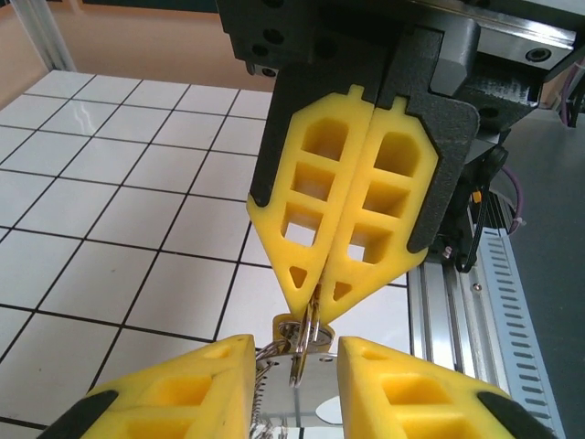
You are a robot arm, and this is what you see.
In the actual world, the spot at column 282, row 105 is how far from the spot at column 402, row 262? Answer in a sentence. Answer: The distance of the spot at column 282, row 105 from the spot at column 402, row 262 is about 5.3 centimetres.
how far away is the spot at column 282, row 105 from the camera in this shot
Answer in a sentence. Answer: Seen from the camera, the spot at column 282, row 105 lies at a depth of 9.5 centimetres.
Tell me which of the spot at column 338, row 175 and the spot at column 41, row 286 sits nearer to the lens. Answer in a sentence. Answer: Between the spot at column 338, row 175 and the spot at column 41, row 286, the lens is nearest to the spot at column 338, row 175.
If I drew a straight line from the spot at column 282, row 324 to the spot at column 163, row 366, how long would it be? Answer in a sentence. Answer: The spot at column 163, row 366 lies at a distance from the spot at column 282, row 324 of about 4.4 centimetres.
Guess how far the spot at column 402, row 262 is from the lens. Answer in a sentence. Answer: The spot at column 402, row 262 sits 9.9 centimetres from the camera.
